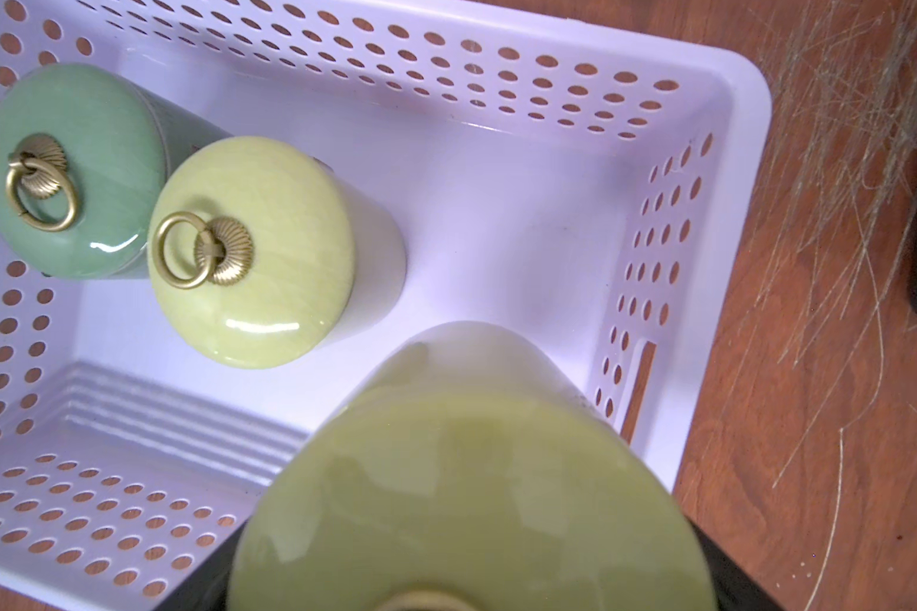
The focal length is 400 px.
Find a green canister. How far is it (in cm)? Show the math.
Pixel: (89, 144)
Edges: (29, 264), (133, 84)
Size in pixels = √((133 − 29)² + (264 − 84)²) = 208 px
Actual size ≈ 7.8 cm
Distance from the camera = focal length × actual size / size in pixels = 400 × 7.8 / 208 = 15.0 cm
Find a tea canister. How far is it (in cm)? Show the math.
Pixel: (278, 256)
Edges: (203, 352), (330, 173)
Size in pixels = √((330 − 203)² + (352 − 173)²) = 219 px
Actual size ≈ 7.7 cm
Distance from the camera = focal length × actual size / size in pixels = 400 × 7.7 / 219 = 14.1 cm
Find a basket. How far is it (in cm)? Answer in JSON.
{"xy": [553, 148], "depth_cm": 20.9}
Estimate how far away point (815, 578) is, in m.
0.21
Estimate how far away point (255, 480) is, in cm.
23.9
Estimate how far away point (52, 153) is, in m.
0.14
